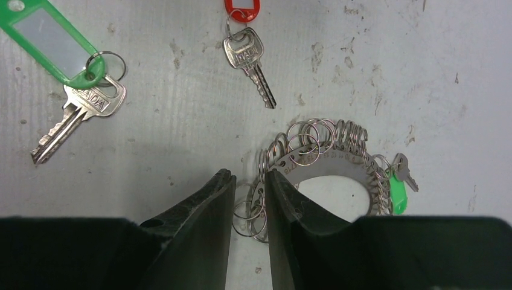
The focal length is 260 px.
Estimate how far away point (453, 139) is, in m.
0.29
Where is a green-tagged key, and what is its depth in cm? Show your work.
Position in the image: (34, 24)
Opposite edges: (34, 57), (67, 21)
Apparent size = sqrt((67 - 34)^2 + (57 - 21)^2) = 49 px
Actual size: about 2.2 cm
Distance from the camera = focal length * actual size / apparent size = 260 * 2.2 / 49 = 11.7 cm
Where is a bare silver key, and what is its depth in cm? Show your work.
Position in the image: (244, 55)
Opposite edges: (236, 33), (273, 108)
Apparent size = sqrt((273 - 236)^2 + (108 - 33)^2) = 84 px
Actual size: about 5.3 cm
Distance from the camera = focal length * actual size / apparent size = 260 * 5.3 / 84 = 16.4 cm
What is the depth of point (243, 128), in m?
0.17
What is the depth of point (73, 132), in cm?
12.8
